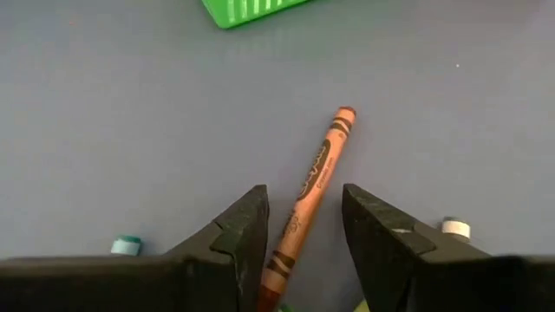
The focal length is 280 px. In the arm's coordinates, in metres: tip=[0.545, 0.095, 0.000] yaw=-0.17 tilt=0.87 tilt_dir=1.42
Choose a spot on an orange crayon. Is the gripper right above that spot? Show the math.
Orange crayon: pixel (314, 173)
Where the gripper would land: (304, 202)
Offset right in the picture ≈ 0.004 m
Offset up in the picture ≈ 0.010 m
Picture right, in the arm's axes = (cos(yaw), sin(yaw)) = (cos(-0.17), sin(-0.17)) = (0.986, -0.169)
Picture up, in the arm's axes = (-sin(yaw), cos(yaw)) = (0.169, 0.986)
Move = offset right × picture right + offset up × picture up = 0.004 × (0.986, -0.169) + 0.010 × (0.169, 0.986) = (0.006, 0.009) m
Target = tip + move = (0.545, 0.095) + (0.006, 0.009) = (0.551, 0.104) m
Distance to move = √(0.006² + 0.009²) = 0.011 m
Lined up (within 0.02 m)? 0.011 < 0.02, so yes
